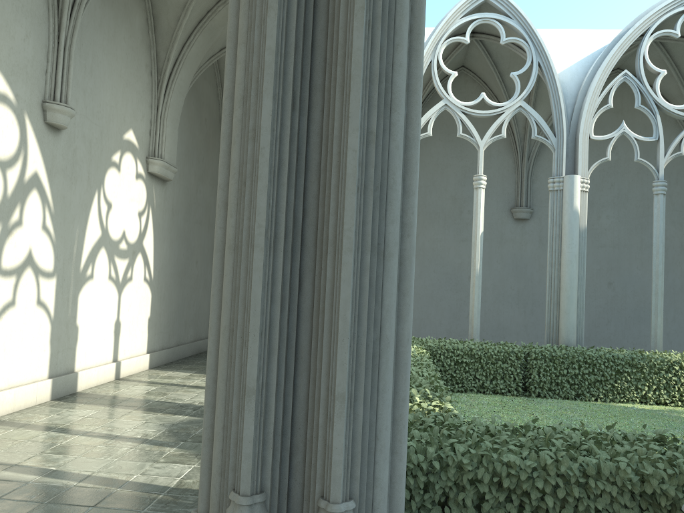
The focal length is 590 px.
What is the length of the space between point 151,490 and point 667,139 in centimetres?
1512

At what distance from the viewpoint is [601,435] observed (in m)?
3.87

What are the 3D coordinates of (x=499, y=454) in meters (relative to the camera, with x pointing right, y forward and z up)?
(0.91, 3.43, -1.15)

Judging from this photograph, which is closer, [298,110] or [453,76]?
[298,110]

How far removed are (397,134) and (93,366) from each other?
27.1ft

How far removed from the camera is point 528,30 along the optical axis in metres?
11.4

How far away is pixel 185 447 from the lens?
6.28 m

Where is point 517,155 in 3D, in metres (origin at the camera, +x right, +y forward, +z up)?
(4.56, 15.41, 2.62)

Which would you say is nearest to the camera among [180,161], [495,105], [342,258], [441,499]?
[342,258]

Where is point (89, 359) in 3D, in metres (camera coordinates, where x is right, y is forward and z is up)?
(-4.02, 9.41, -1.64)

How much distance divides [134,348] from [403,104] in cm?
946

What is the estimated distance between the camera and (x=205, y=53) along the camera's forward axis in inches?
477

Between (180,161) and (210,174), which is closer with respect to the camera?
(180,161)

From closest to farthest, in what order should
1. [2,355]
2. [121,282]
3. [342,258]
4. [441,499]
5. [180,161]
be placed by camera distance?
[342,258] < [441,499] < [2,355] < [121,282] < [180,161]

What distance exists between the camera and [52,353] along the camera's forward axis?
8.38 metres

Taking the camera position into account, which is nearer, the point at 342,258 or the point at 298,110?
the point at 342,258

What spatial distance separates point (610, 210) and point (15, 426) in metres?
13.9

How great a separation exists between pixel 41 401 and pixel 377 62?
24.1ft

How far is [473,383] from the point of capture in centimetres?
1028

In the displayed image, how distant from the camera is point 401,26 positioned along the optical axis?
9.67 feet

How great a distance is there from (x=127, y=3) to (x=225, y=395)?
9369 mm

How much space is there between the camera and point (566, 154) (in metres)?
11.4

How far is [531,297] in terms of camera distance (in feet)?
50.0
